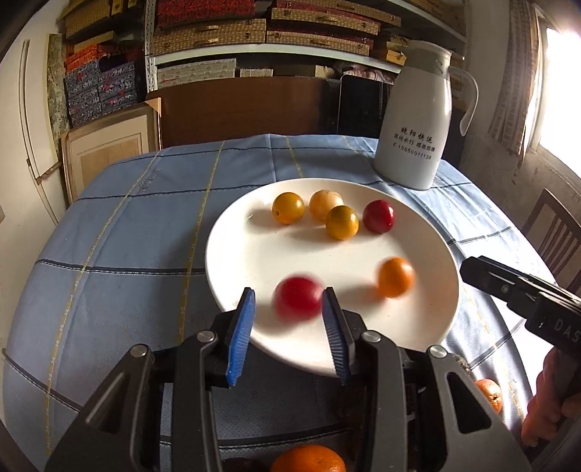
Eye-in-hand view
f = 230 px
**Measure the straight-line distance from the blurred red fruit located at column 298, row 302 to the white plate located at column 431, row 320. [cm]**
12.4

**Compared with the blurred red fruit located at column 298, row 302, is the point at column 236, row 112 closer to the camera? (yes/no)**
no

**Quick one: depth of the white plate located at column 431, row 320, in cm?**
16.4

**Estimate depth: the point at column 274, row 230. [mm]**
258

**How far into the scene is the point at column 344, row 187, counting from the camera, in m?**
0.305

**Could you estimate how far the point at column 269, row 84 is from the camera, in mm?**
891

